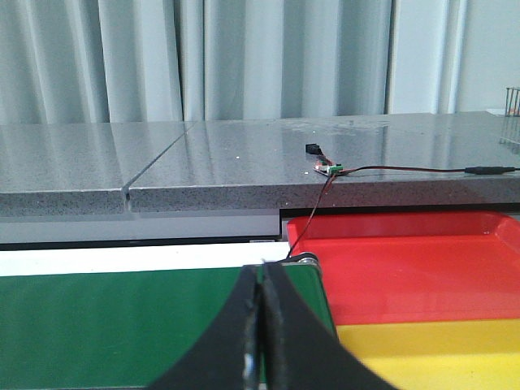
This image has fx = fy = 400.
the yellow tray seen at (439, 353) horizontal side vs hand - right
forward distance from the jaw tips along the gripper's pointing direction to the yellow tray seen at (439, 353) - 8 in
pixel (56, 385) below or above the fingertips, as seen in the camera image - below
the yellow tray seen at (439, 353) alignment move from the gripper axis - 6 in to the right, 8 in down
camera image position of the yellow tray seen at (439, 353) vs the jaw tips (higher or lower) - lower
